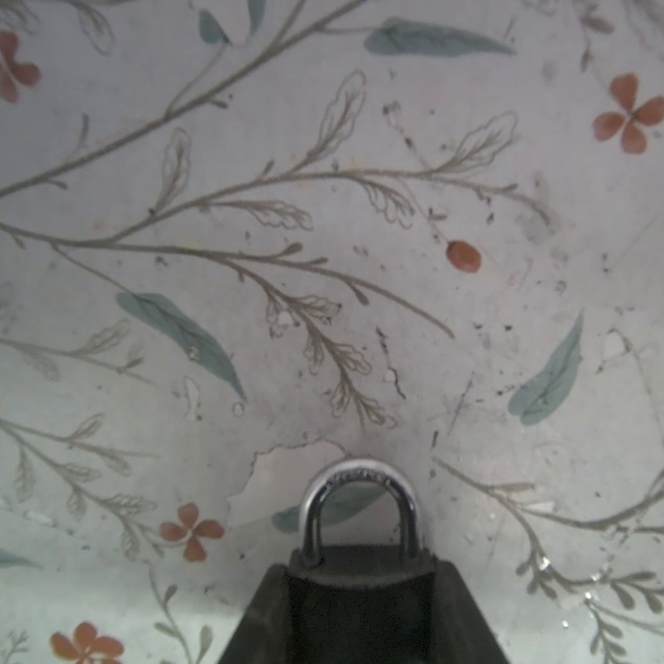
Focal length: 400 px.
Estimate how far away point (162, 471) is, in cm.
9.8
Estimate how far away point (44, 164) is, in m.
0.086
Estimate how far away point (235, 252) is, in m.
0.089
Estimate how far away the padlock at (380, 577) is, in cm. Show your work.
Real size ≈ 3.1 cm
Edges: (288, 577), (434, 577)
Size in pixels = 434 - 288 = 146 px
Distance from the camera = focal length × real size / size in pixels = 400 × 3.1 / 146 = 8.5 cm
